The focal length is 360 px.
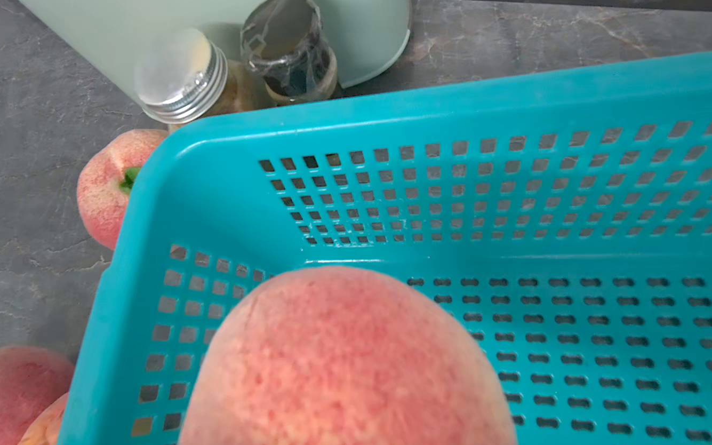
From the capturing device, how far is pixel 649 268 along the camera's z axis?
0.192 meters

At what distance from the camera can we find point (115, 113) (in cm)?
32.1

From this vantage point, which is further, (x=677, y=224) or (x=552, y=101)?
(x=677, y=224)

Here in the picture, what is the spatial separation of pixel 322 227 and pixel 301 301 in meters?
0.136

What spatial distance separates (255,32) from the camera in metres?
0.161

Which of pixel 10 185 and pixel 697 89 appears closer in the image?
pixel 697 89

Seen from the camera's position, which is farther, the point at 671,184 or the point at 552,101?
the point at 671,184

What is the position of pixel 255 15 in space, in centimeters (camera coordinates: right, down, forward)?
(-4.8, -9.3, 16.4)

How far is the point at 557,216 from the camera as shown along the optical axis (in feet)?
0.582

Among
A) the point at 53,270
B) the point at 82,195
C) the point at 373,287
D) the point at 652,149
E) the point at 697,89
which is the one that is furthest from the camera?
the point at 53,270

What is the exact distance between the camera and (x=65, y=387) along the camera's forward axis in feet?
0.718

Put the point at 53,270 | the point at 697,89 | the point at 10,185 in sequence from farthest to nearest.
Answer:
the point at 10,185, the point at 53,270, the point at 697,89

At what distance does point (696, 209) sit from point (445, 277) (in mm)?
116

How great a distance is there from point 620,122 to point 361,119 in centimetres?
9.1

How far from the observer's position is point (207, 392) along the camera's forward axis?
0.230 ft

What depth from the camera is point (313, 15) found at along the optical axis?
0.157 metres

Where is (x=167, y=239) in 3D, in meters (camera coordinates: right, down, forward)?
(-0.082, 0.006, 0.153)

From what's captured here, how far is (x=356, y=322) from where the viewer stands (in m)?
0.071

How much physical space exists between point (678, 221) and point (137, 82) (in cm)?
25.9

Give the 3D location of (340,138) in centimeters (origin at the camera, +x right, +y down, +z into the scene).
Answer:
(-0.7, -3.2, 14.3)

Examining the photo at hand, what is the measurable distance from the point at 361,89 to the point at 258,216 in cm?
13.1

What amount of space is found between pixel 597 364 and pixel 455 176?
118mm

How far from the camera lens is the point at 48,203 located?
30.5 centimetres
